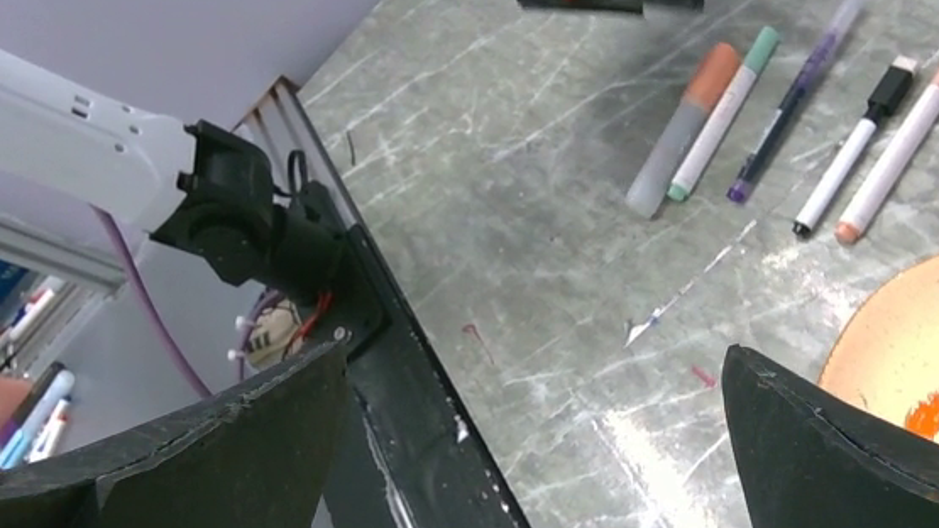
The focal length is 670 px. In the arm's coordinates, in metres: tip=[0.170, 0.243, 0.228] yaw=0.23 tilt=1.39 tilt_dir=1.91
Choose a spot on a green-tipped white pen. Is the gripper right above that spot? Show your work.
Green-tipped white pen: at (728, 109)
Where the gripper would land: (786, 500)
Error right in the image: about 0.003 m
Error up in the image: about 0.230 m
Image right, in the arm's axes = (cos(yaw), sin(yaw)) = (cos(0.23), sin(0.23)) = (0.974, 0.228)
Image up, in the arm's axes = (-sin(yaw), cos(yaw)) = (-0.228, 0.974)
Move = error right * image right + error up * image up = 0.003 * (0.974, 0.228) + 0.230 * (-0.228, 0.974) = (-0.050, 0.225) m
Goal = tip + move = (0.170, 0.243) + (-0.050, 0.225) = (0.120, 0.468) m
Length of the move = sqrt((-0.050)^2 + 0.225^2) = 0.230 m
Lined up (within 0.02 m)? 0.230 >= 0.02, so no
